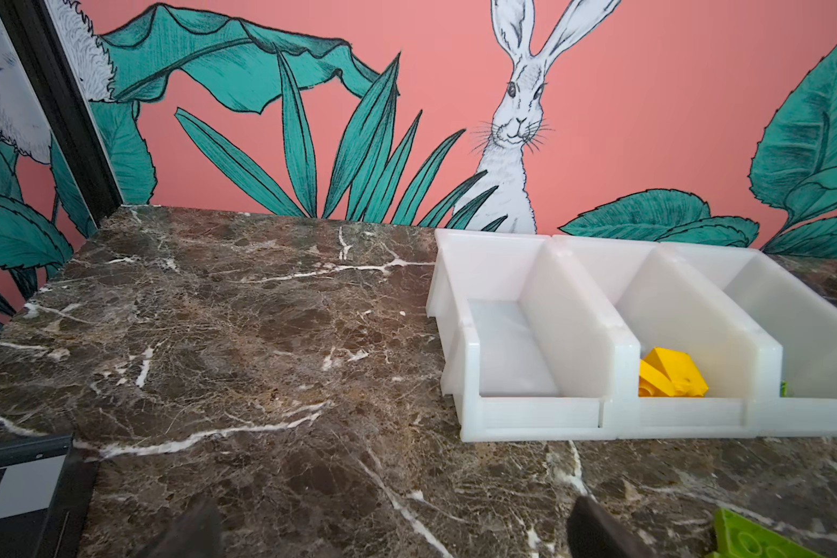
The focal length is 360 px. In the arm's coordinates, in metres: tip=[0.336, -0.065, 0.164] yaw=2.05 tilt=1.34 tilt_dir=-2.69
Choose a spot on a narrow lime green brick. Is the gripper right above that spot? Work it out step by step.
Narrow lime green brick: pixel (752, 543)
Going straight down, the gripper lands: below the picture
Gap right in the picture ≈ 0.261 m
Gap up in the picture ≈ 0.051 m
Picture right, in the arm's axes = (cos(yaw), sin(yaw)) = (cos(2.05), sin(2.05)) = (-0.461, 0.887)
Picture up, in the arm's axes = (-sin(yaw), cos(yaw)) = (-0.887, -0.461)
Move = gap right · picture right + gap up · picture up = 0.261 · (-0.461, 0.887) + 0.051 · (-0.887, -0.461) = (-0.166, 0.208) m
New position = tip + move = (0.336, -0.065) + (-0.166, 0.208) = (0.170, 0.143) m
Length of the move = √((-0.166)² + 0.208²) = 0.266 m
Lined up (within 0.02 m)? 0.266 ≥ 0.02, so no
